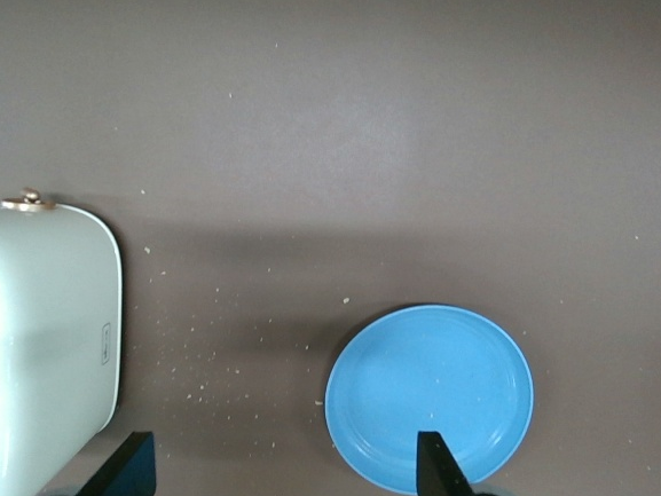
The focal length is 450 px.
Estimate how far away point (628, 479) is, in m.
0.463
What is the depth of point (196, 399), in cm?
45.3
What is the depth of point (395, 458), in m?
0.453
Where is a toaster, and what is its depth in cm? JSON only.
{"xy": [32, 265], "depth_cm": 29.6}
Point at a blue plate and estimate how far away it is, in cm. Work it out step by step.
Pixel: (432, 365)
Endpoints: (327, 417), (530, 378)
Size in pixels = sqrt((530 - 327)^2 + (417 - 378)^2) = 207 px
Actual size: about 19.7 cm
Distance = focal length * actual size / size in pixels = 450 * 19.7 / 207 = 42.8 cm
